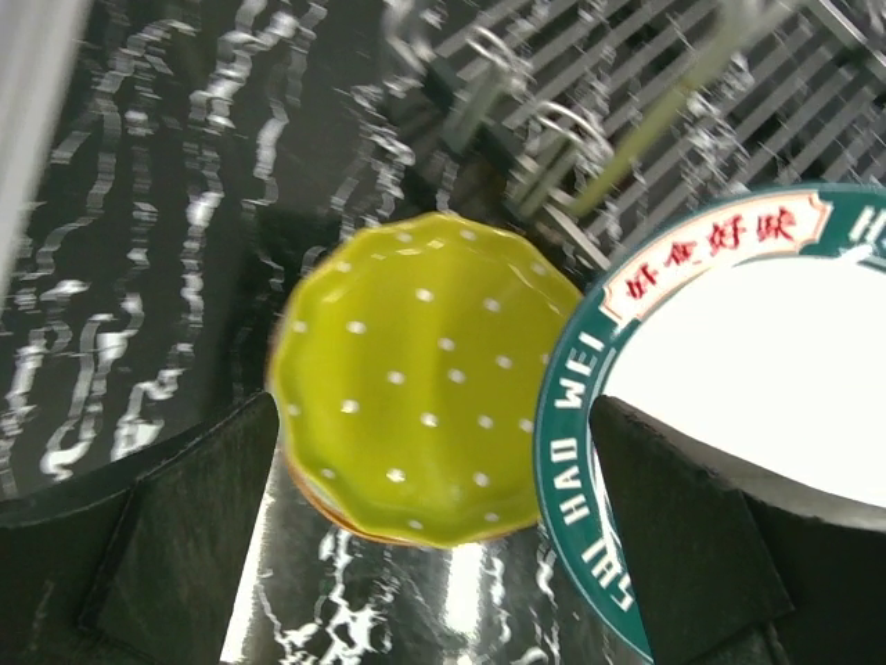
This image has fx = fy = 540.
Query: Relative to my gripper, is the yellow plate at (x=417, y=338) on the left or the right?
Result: left
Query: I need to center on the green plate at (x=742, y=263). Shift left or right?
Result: right
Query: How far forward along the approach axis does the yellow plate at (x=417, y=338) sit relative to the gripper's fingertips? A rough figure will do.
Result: approximately 13 cm
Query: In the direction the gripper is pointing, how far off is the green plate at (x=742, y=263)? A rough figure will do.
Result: approximately 8 cm
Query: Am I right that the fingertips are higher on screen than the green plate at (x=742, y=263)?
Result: no
